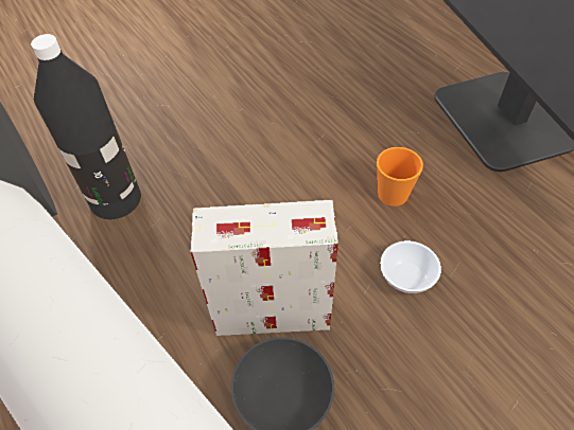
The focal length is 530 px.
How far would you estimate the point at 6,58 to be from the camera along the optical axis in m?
1.14

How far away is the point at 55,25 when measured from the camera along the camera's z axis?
1.21m

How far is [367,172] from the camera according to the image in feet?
3.02

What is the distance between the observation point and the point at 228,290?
64.2 centimetres

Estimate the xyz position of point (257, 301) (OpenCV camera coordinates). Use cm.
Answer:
(-3.8, 10.9, 66.8)

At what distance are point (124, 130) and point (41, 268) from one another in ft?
2.66

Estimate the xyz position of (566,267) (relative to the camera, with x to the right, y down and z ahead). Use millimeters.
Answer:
(408, 77, 800)

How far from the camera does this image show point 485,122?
0.97m

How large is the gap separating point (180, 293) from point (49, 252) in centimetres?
55.8

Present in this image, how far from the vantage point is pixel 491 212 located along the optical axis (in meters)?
0.86

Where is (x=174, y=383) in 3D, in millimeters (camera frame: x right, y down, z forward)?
(-46, 69, 216)

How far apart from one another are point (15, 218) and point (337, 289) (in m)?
0.58

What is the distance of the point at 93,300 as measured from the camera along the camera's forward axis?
229 millimetres

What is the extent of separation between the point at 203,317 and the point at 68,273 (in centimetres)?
54.3

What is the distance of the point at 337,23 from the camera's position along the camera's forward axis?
117.7 cm

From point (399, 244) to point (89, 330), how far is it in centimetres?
62.8

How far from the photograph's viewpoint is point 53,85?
2.198ft
